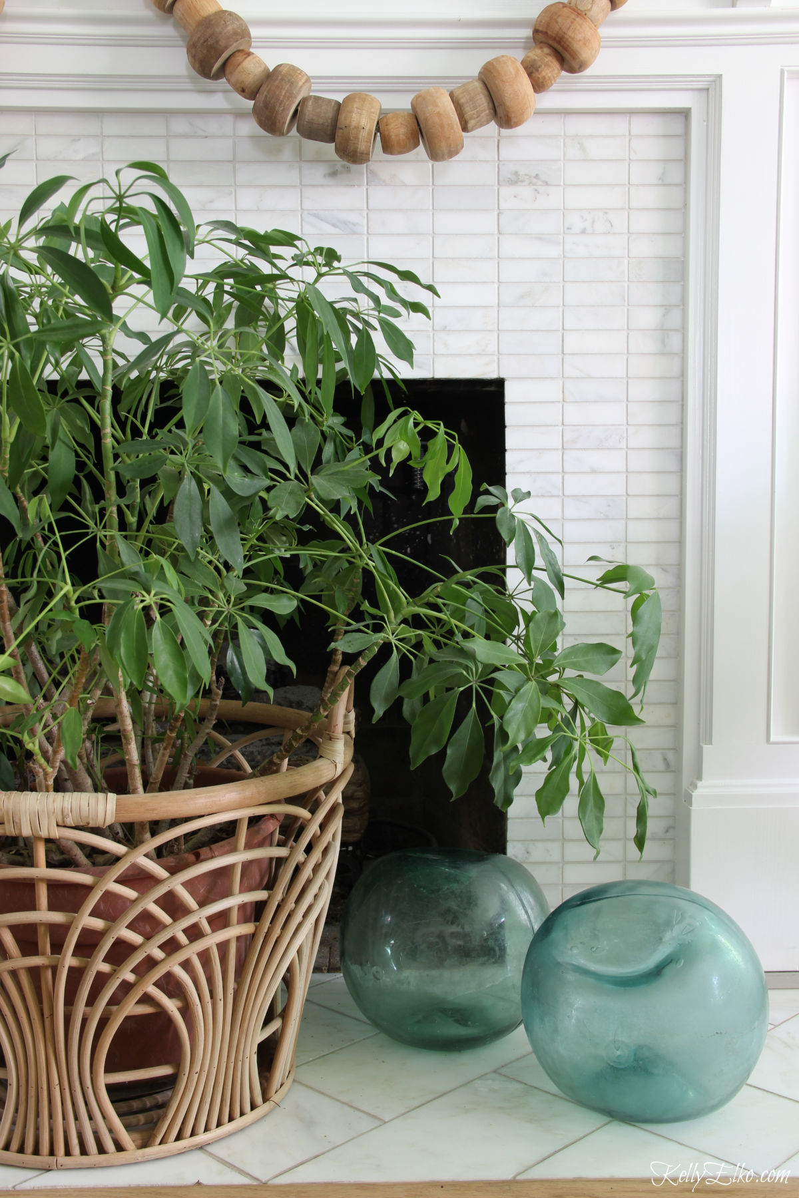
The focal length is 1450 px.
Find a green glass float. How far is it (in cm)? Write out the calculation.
Pixel: (644, 1001)
Edges: (544, 922), (745, 1081)
Apparent size = √((745 - 544)² + (1081 - 922)²) = 256 px
Physical size ≈ 23.9 cm
Depth = focal length × physical size / apparent size = 1450 × 23.9 / 256 = 135.4 cm
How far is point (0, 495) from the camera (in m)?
1.232
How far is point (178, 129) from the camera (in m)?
1.686
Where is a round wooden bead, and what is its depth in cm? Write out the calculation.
Pixel: (437, 124)
Edges: (427, 88), (446, 161)
Apparent size = √((446 - 427)² + (161 - 88)²) = 75 px
Physical size ≈ 8.5 cm
Depth = focal length × physical size / apparent size = 1450 × 8.5 / 75 = 164.3 cm
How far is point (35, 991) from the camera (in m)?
1.307
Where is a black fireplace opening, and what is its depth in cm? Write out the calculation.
Pixel: (383, 743)
Edges: (331, 968), (451, 379)
Apparent size = √((451 - 331)² + (968 - 379)²) = 601 px
Physical size ≈ 77.3 cm
Depth = focal length × physical size / apparent size = 1450 × 77.3 / 601 = 186.5 cm
